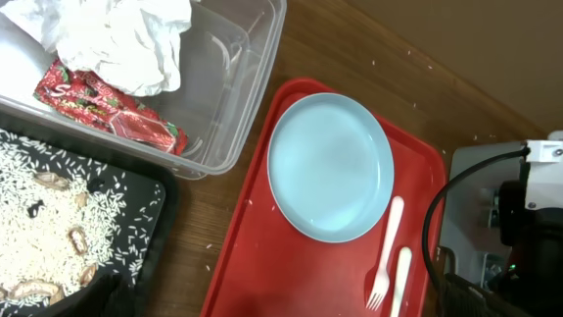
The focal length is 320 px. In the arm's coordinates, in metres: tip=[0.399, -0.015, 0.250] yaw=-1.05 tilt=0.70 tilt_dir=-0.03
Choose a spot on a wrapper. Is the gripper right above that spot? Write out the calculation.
Wrapper: at (109, 103)
Spot straight below the gripper: (182, 237)
Gap right in the picture ≈ -0.076 m
Gap up in the picture ≈ 0.128 m
Picture right, in the arm's axes = (cos(yaw), sin(yaw)) = (cos(-1.05), sin(-1.05)) = (0.498, -0.867)
Picture up, in the arm's axes = (-sin(yaw), cos(yaw)) = (0.867, 0.498)
Move = gap right * picture right + gap up * picture up = -0.076 * (0.498, -0.867) + 0.128 * (0.867, 0.498) = (0.073, 0.130) m
New position = tip + move = (0.399, -0.015) + (0.073, 0.130) = (0.472, 0.115) m
Length of the move = sqrt(0.073^2 + 0.130^2) = 0.149 m
Lined up (within 0.02 m)? 0.149 >= 0.02, so no
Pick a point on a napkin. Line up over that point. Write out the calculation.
Napkin: at (118, 39)
Spot straight below the gripper: (182, 237)
Gap right in the picture ≈ -0.069 m
Gap up in the picture ≈ 0.177 m
Picture right, in the arm's axes = (cos(yaw), sin(yaw)) = (cos(-1.05), sin(-1.05)) = (0.498, -0.867)
Picture up, in the arm's axes = (-sin(yaw), cos(yaw)) = (0.867, 0.498)
Move = gap right * picture right + gap up * picture up = -0.069 * (0.498, -0.867) + 0.177 * (0.867, 0.498) = (0.119, 0.148) m
New position = tip + move = (0.399, -0.015) + (0.119, 0.148) = (0.518, 0.133) m
Length of the move = sqrt(0.119^2 + 0.148^2) = 0.190 m
Lined up before moving (within 0.02 m)? 0.190 >= 0.02, so no
